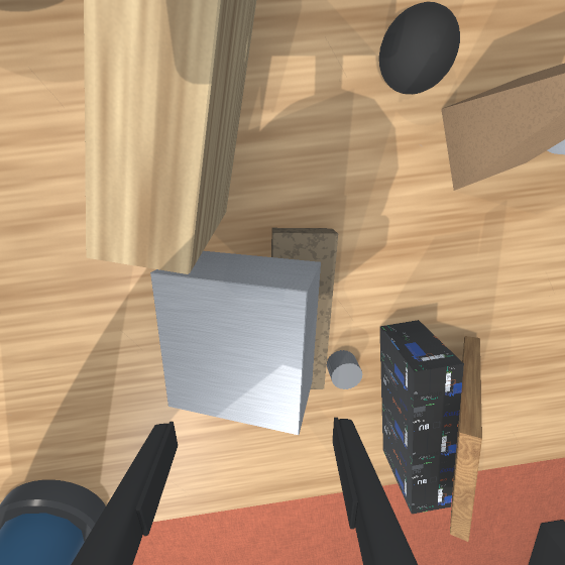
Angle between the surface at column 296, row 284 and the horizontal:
90°
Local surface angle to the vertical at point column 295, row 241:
90°
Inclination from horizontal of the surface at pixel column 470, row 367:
90°
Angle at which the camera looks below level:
68°
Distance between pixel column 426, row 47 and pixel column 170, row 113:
5.3 in
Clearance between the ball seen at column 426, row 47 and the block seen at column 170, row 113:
2.6 in
